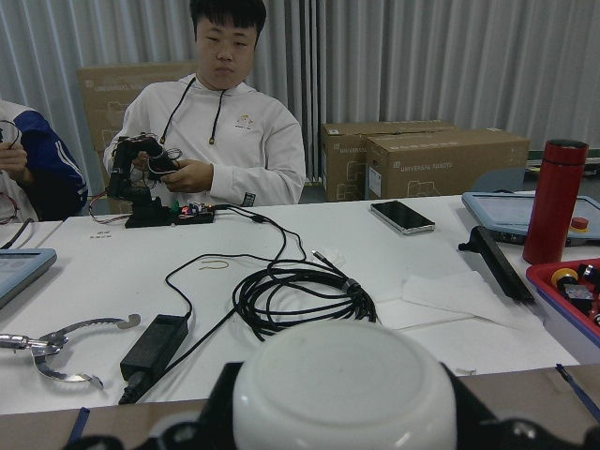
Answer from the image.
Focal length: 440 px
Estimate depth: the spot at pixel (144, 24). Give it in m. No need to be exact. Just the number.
2.8
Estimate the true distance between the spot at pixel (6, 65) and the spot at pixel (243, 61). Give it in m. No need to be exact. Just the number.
2.4
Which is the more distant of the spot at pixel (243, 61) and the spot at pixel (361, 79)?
spot at pixel (361, 79)
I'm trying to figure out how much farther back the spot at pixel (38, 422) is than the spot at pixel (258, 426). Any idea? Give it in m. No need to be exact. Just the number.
0.3
